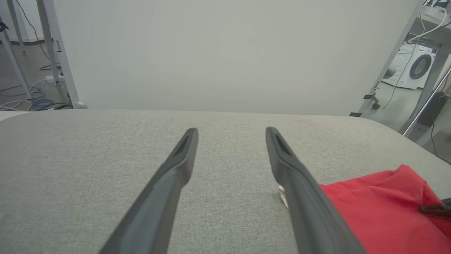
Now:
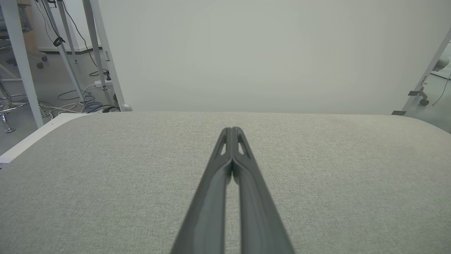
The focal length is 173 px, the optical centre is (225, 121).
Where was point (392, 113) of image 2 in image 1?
[350, 114]
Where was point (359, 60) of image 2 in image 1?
[321, 65]
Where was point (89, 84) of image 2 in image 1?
[39, 79]
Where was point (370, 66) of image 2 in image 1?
[330, 71]
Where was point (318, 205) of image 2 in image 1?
[285, 204]
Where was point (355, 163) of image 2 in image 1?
[318, 161]
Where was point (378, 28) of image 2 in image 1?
[338, 35]
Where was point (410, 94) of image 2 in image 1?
[365, 97]
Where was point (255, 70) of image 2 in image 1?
[224, 70]
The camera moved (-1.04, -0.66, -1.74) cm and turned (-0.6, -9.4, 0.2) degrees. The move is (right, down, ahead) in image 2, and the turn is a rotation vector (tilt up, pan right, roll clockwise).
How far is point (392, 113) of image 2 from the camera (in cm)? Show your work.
Match in image 1: (350, 114)
Lens distortion: too large to triangulate
Depth by eye ≈ 72.5 cm
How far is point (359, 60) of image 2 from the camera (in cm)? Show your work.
Match in image 1: (321, 65)
Lens distortion: small
Corrected for the turn = (321, 65) rotated by (0.6, 9.4, -0.2) degrees = (362, 56)
Parallax in y = 56 - 60 = -4 px, too small to triangulate
Depth by eye ≈ 61.0 cm
